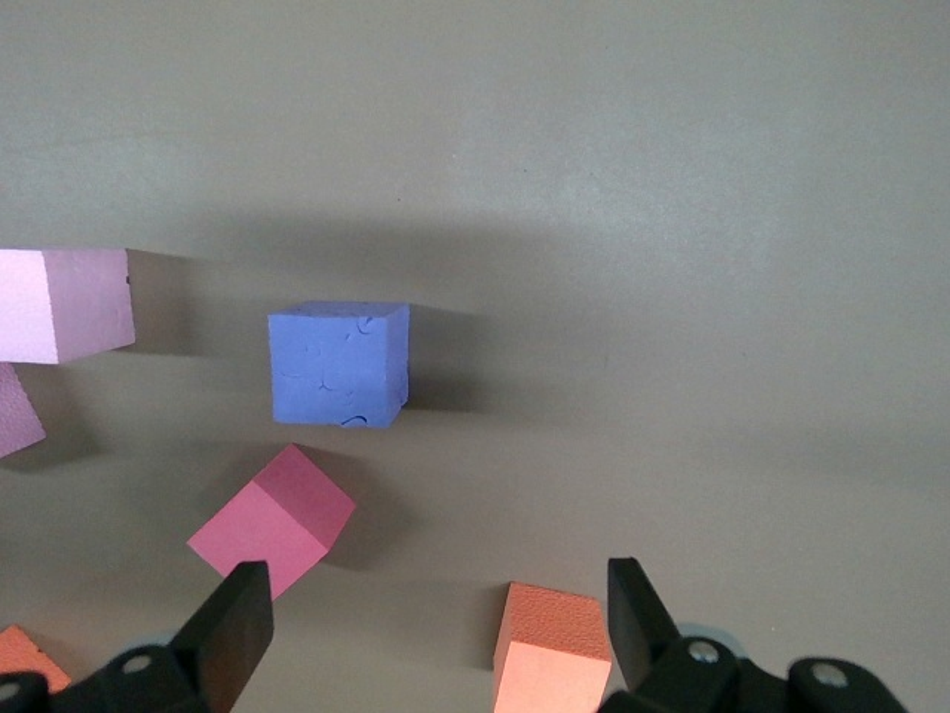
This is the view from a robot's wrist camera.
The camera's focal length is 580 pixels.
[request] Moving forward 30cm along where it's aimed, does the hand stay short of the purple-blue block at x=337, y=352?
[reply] no
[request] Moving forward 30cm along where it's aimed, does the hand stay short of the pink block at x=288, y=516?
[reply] no
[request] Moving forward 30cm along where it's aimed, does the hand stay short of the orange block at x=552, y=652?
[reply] no
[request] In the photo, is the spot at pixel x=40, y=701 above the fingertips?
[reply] No.
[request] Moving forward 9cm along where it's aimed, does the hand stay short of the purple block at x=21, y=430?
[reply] yes
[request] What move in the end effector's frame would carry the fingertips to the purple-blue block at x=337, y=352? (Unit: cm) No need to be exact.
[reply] Move the gripper 6cm left, 5cm up and 14cm forward.
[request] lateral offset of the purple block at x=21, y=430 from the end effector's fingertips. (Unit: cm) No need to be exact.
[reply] Probably 28cm left.
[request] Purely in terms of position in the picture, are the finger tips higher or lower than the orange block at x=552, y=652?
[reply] The finger tips are higher in the picture.
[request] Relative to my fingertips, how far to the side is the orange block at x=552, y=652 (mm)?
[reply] 55mm right or so.
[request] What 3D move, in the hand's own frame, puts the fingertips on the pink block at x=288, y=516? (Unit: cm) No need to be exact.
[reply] In the gripper's frame, the offset from the fingertips to the pink block at x=288, y=516 is 9cm left, 5cm down and 15cm forward.
